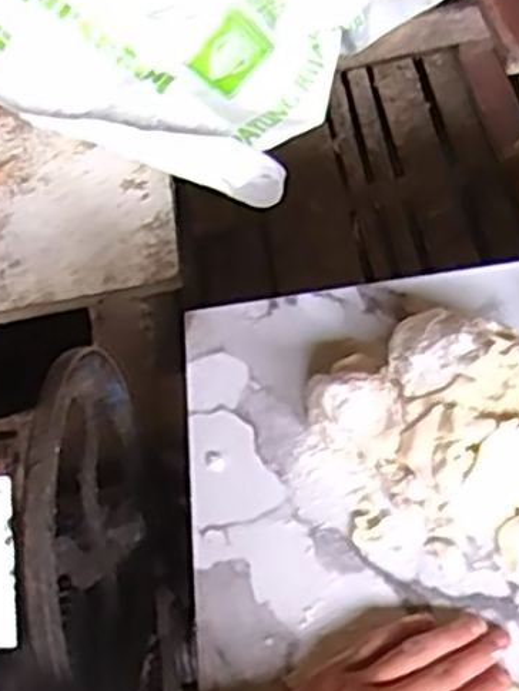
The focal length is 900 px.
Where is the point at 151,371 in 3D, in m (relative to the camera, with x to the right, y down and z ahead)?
(-0.110, 0.025, 0.943)

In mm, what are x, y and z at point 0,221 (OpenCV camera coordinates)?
(-292, -141, 1020)

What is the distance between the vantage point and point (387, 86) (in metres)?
1.257

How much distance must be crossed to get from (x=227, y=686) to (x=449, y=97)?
89.5 centimetres

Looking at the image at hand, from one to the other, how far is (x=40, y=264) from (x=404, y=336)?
0.505 metres

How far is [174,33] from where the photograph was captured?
3.291 feet

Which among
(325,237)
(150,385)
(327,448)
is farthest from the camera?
(325,237)

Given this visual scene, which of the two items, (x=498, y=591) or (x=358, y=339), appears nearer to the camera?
(x=498, y=591)

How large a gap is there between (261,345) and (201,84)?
0.428 meters

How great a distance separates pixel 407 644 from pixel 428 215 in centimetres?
71.1

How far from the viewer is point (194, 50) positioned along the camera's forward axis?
1.007m

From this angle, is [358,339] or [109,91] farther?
[109,91]

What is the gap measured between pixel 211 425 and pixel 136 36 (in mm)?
532

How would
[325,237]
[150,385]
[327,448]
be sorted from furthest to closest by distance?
[325,237] → [150,385] → [327,448]

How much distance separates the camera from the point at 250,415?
669 mm

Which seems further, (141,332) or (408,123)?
(408,123)

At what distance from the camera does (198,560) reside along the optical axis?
2.056ft

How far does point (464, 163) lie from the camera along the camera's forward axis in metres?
1.184

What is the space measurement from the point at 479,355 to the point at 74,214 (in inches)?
22.37

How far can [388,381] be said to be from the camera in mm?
615

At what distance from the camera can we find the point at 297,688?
22.67 inches

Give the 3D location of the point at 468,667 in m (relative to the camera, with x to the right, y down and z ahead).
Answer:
(0.125, 0.190, 0.560)

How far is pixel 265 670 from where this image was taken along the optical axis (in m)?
0.596
